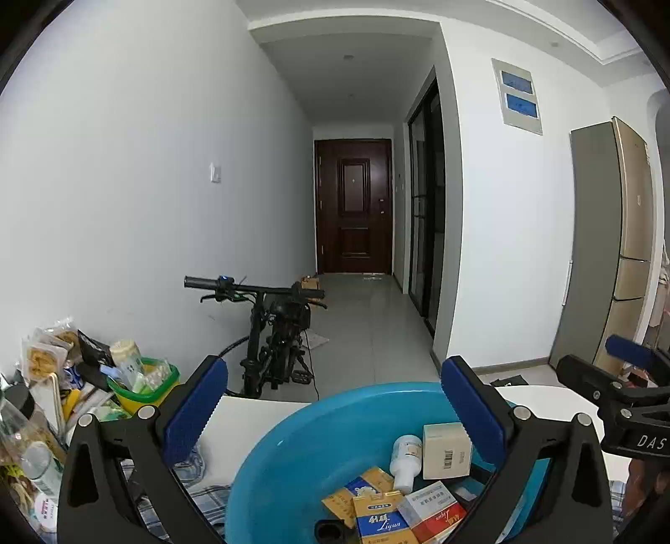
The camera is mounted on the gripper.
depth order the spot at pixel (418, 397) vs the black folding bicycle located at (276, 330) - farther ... black folding bicycle located at (276, 330)
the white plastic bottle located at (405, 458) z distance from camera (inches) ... 10
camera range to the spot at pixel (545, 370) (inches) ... 54
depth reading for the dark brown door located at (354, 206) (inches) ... 155
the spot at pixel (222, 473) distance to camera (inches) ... 10
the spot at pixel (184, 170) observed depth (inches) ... 33
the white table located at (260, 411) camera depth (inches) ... 15
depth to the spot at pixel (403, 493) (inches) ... 8
